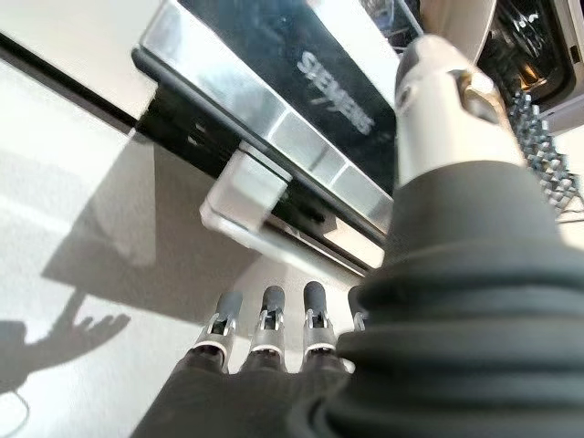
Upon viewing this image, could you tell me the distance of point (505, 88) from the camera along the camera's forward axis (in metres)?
0.503
